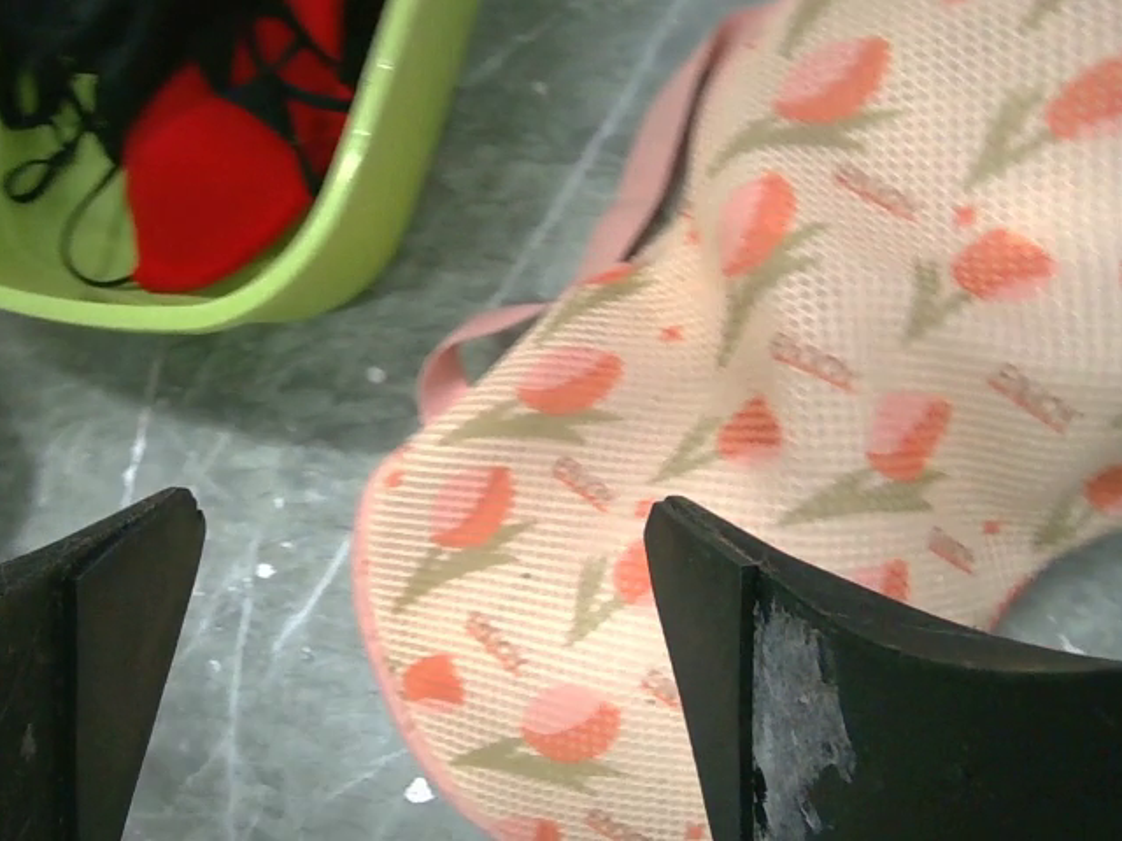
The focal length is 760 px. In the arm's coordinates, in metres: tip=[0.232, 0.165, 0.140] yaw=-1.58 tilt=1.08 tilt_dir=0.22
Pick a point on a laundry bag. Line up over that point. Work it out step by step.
Laundry bag: pixel (868, 363)
Where the gripper would land: (539, 523)
Error right in the image ≈ 0.087 m
Error up in the image ≈ 0.037 m
Image right, in the arm's axes = (cos(yaw), sin(yaw)) = (cos(-1.58), sin(-1.58)) = (-0.009, -1.000)
Image up, in the arm's axes = (-sin(yaw), cos(yaw)) = (1.000, -0.009)
Move = error right × image right + error up × image up = 0.087 × (-0.009, -1.000) + 0.037 × (1.000, -0.009) = (0.036, -0.087) m
Target = tip + move = (0.232, 0.165) + (0.036, -0.087) = (0.268, 0.078) m
Distance to move = √(0.036² + (-0.087)²) = 0.094 m
Already lined up (within 0.02 m)? 0.094 ≥ 0.02, so no
